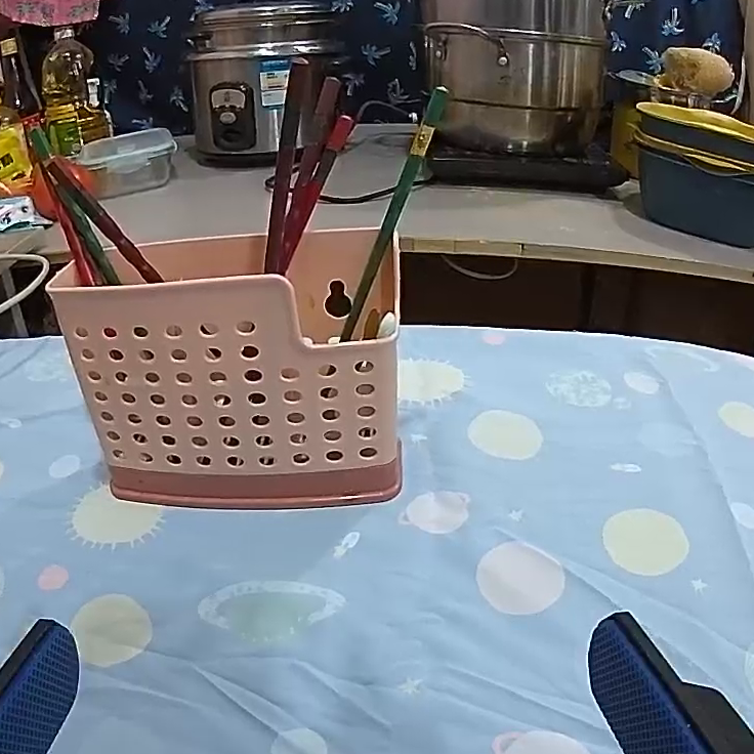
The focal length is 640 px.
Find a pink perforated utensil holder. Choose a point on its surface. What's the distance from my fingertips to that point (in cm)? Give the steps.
Where the fingertips would meet: pixel (340, 626), depth ≈ 12.9 cm
Pink perforated utensil holder: pixel (219, 396), depth ≈ 33.5 cm
Ahead = object depth − fingertip depth = 33.5 − 12.9 = 20.6 cm
Right of the fingertips ≈ -6.3 cm
Down from the fingertips ≈ -6.5 cm
Straight-line distance = √(ahead² + right² + down²) = √(20.6² + (-6.3)² + (-6.5)²) = 22.5 cm
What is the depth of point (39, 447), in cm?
43.7
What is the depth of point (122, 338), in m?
0.316
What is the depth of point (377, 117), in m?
1.109
